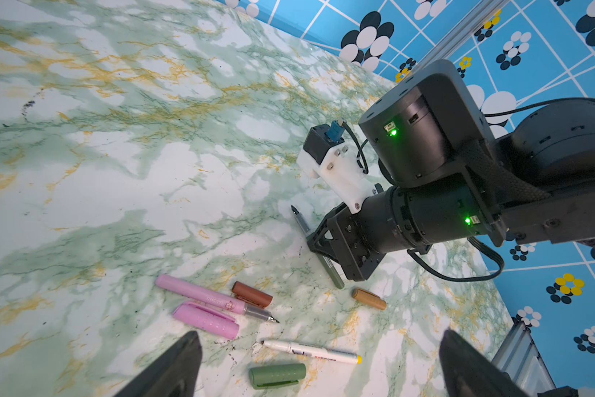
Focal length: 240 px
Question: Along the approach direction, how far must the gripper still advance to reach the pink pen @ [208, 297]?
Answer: 4.1 inches.

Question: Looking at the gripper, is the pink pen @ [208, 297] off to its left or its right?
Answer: Left.

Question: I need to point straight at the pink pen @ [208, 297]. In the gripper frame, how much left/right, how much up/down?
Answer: 3.9 inches left, 3.4 inches down.

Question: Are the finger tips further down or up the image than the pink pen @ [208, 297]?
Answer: Down.

